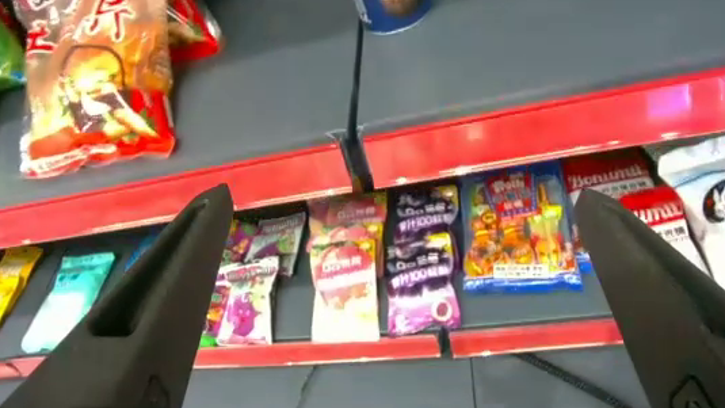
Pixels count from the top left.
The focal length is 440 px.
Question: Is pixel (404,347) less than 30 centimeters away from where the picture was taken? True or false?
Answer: false

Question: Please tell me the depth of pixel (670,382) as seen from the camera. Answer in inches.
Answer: 3.3

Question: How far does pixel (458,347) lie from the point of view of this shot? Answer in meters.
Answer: 0.650

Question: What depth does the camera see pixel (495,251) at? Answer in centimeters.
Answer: 64.7

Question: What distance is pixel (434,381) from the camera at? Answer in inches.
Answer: 38.3

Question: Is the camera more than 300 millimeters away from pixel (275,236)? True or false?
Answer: true

